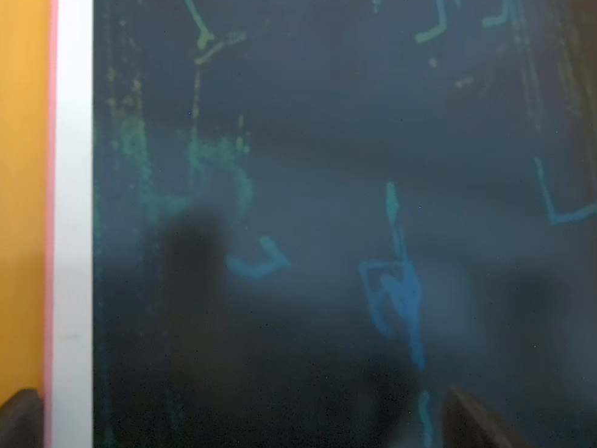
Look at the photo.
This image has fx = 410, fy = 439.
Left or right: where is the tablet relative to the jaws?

right

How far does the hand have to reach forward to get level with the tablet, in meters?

0.034 m

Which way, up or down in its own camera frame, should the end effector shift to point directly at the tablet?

up

